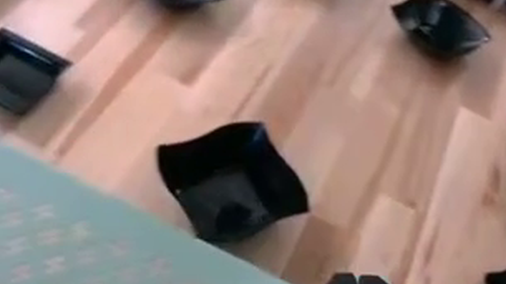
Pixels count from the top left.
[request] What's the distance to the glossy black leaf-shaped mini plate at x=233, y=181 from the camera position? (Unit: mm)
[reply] 408 mm
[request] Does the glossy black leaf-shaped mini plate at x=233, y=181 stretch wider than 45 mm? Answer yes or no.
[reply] yes
